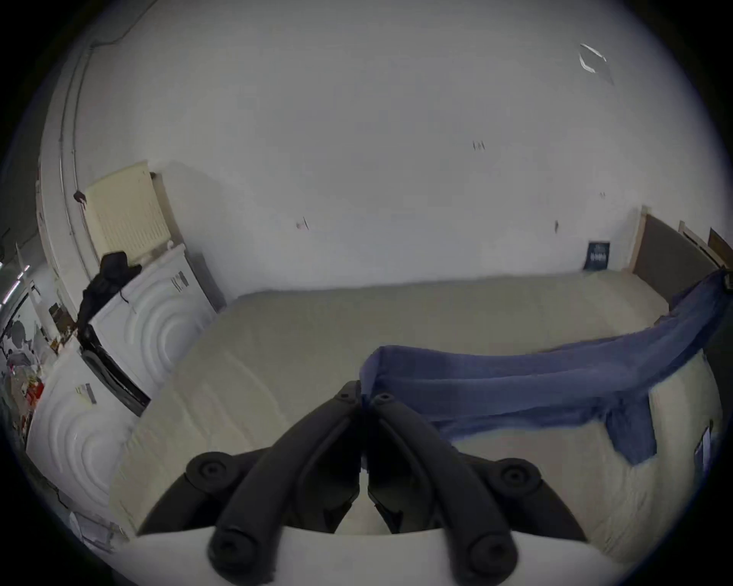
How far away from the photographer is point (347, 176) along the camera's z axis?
24.95 inches

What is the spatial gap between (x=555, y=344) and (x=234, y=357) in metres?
0.898

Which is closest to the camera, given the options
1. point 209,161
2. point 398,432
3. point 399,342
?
point 398,432

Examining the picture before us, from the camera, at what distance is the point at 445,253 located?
0.733 meters

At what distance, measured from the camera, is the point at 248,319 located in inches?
28.82

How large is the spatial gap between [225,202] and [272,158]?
0.971ft

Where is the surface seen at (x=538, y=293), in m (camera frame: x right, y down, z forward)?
(0.568, -0.002, 0.575)

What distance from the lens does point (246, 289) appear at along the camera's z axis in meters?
0.966

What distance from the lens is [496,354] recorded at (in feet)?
1.423

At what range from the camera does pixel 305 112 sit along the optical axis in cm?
51.5

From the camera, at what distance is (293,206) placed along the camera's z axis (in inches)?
28.08

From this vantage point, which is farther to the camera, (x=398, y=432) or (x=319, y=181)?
(x=319, y=181)

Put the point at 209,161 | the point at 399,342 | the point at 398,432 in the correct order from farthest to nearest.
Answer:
1. the point at 209,161
2. the point at 399,342
3. the point at 398,432

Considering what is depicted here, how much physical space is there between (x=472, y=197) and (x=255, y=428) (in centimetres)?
87.5

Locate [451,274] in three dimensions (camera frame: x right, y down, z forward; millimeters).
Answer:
(318, -74, 774)

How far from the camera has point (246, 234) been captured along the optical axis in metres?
0.800

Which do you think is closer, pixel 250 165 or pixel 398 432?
pixel 398 432

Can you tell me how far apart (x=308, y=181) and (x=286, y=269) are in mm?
375

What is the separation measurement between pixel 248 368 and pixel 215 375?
0.401 feet

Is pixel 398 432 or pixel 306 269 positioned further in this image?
pixel 306 269

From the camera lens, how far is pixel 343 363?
19.83 inches

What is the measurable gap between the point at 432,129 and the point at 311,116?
379 millimetres

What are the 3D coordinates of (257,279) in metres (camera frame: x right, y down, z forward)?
(-0.509, -0.066, 0.923)
